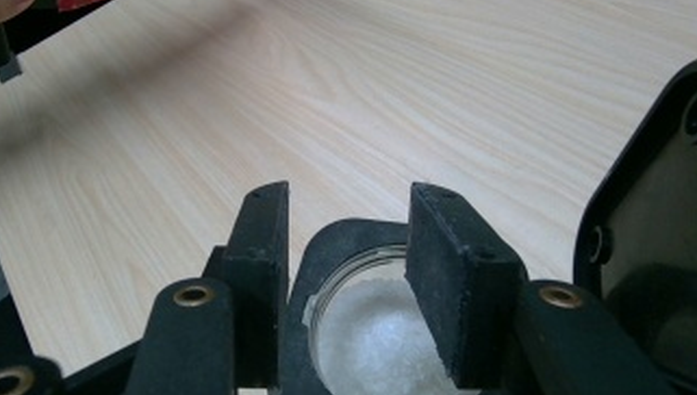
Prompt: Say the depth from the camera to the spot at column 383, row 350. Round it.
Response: 16 cm

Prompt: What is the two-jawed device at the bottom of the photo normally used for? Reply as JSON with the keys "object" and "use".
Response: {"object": "gripper", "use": "grasping and holding things"}

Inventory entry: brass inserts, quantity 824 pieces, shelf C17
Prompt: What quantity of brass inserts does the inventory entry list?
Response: 824 pieces

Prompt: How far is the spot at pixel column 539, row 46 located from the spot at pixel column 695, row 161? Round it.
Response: 28 cm

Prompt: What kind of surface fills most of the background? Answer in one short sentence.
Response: It is a flat surface with a pale wood-grain finish.

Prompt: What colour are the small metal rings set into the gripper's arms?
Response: Brass or gold

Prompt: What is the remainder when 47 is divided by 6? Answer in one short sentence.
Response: The remainder is 5.

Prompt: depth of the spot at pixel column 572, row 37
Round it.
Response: 33 cm

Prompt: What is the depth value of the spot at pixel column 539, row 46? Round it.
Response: 33 cm

